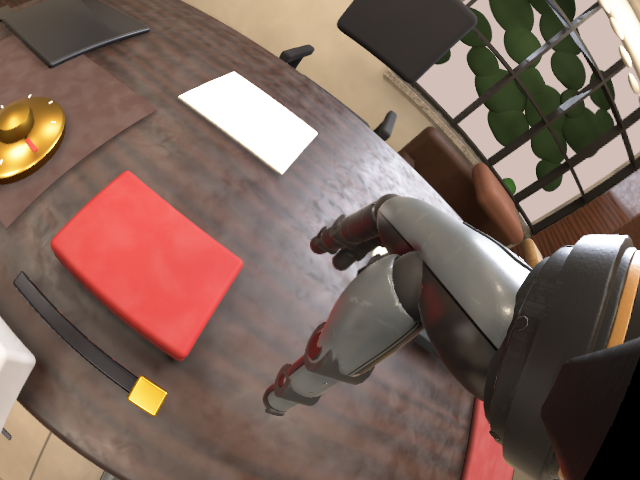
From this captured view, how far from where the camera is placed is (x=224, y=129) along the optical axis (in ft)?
1.536

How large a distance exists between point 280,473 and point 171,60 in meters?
0.809

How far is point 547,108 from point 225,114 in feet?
11.420

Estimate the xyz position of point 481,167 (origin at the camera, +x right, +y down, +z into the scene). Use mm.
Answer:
(1125, -505, 1648)

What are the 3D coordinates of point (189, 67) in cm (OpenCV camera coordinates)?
(-30.3, -40.0, 50.2)

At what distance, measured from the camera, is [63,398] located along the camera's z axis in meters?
0.172

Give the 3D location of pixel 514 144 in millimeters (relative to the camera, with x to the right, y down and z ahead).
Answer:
(1883, -925, 2094)

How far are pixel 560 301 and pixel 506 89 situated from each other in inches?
137.36

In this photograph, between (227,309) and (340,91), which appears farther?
(340,91)

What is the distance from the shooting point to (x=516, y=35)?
70.12 inches

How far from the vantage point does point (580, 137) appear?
6.844ft

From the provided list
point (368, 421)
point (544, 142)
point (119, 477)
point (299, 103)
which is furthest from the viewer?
point (544, 142)

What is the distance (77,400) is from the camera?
0.596ft

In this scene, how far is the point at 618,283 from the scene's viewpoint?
0.029m

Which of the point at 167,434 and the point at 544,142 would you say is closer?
the point at 167,434

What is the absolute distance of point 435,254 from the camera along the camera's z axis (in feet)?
0.251

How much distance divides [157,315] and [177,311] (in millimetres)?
22

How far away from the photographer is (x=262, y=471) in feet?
0.844

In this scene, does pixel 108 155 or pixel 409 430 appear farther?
pixel 409 430

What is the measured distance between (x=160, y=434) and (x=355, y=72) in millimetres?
2750

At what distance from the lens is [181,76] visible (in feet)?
1.563

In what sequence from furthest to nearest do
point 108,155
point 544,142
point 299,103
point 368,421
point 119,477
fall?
1. point 544,142
2. point 299,103
3. point 368,421
4. point 108,155
5. point 119,477

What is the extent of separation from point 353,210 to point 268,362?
35.8 centimetres
